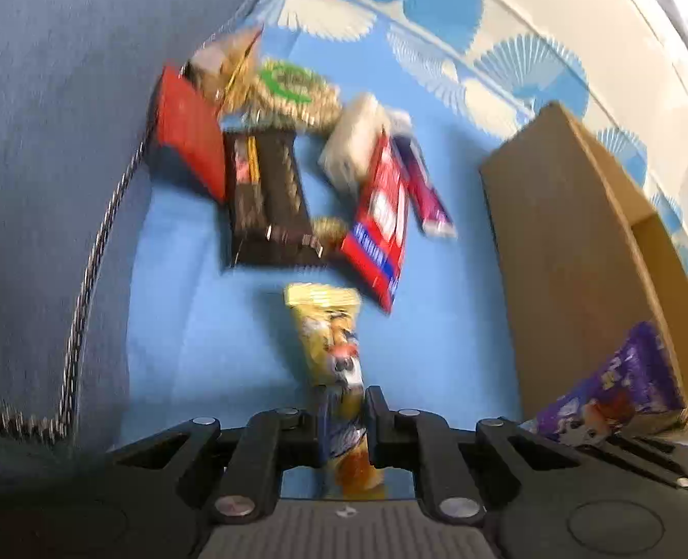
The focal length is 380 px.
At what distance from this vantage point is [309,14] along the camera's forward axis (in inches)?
16.68

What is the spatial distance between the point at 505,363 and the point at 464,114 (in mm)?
367

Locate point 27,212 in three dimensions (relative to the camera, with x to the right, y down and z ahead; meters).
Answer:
(-0.081, -0.019, 0.072)

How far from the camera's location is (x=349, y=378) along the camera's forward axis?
15.1 centimetres

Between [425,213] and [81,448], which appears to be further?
[425,213]

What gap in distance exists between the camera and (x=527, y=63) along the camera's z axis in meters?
0.525

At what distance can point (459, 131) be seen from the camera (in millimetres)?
443

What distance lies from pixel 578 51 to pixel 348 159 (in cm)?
58.4

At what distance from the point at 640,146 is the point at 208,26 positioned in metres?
0.872

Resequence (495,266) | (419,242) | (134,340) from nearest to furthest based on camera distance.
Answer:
(134,340) < (419,242) < (495,266)

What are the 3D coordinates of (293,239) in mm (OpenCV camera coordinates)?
(-27, -21, 198)

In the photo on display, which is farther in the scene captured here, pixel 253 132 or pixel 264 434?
pixel 253 132

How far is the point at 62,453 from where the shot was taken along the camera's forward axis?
0.086m

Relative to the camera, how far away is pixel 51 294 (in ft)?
0.301

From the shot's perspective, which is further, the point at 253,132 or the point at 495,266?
the point at 495,266

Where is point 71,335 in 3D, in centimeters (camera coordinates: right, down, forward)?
(-9.4, 1.8, 10.6)

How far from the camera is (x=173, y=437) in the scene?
0.267 feet

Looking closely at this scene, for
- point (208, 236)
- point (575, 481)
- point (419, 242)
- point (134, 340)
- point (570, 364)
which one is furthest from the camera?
point (419, 242)

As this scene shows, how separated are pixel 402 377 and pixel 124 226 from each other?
0.175 meters

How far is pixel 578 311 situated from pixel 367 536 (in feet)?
0.849

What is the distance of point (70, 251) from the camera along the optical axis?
0.344ft

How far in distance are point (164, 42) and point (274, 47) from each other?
251 millimetres

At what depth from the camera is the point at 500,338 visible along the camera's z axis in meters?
0.290
